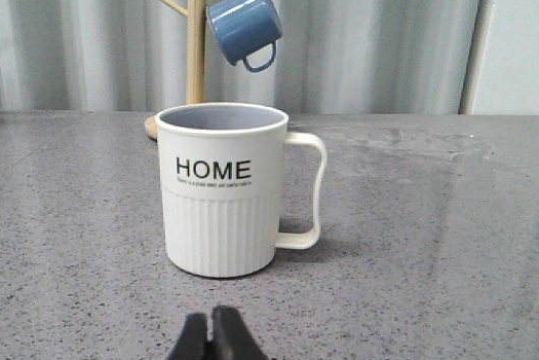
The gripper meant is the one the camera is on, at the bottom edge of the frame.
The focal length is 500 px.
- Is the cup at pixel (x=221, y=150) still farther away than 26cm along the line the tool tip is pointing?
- Nope
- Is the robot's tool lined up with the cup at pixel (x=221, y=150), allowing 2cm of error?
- Yep
